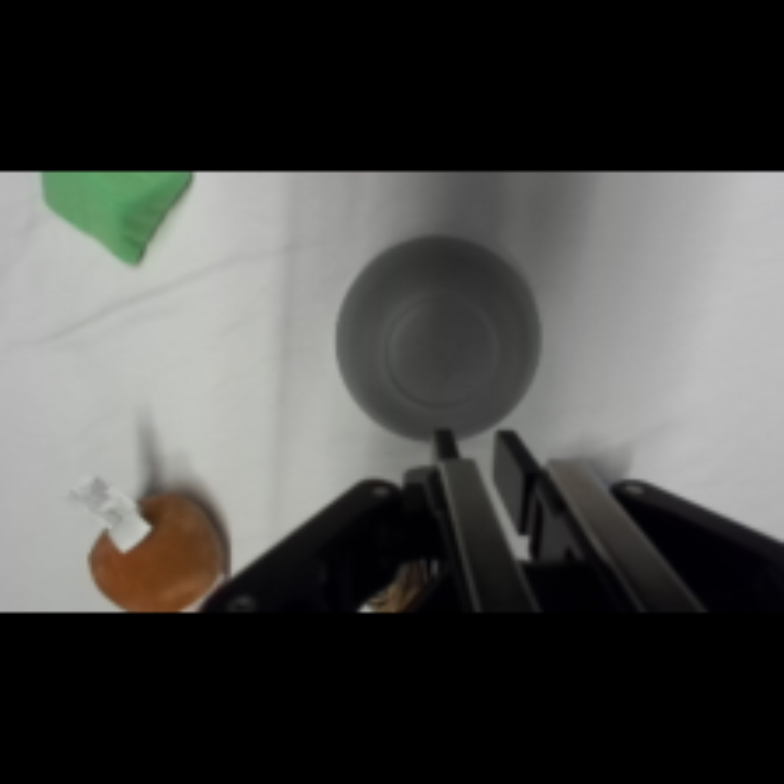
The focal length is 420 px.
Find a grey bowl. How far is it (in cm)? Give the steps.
Position in the image: (435, 334)
Edge pixels: (337, 339), (540, 339)
Apparent size = 540 − 337 = 203 px
Real size ≈ 15.6 cm
Depth = focal length × real size ÷ apparent size = 420 × 15.6 ÷ 203 = 32.3 cm
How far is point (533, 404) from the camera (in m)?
0.375
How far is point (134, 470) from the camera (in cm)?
40.1
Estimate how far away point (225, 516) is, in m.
0.407
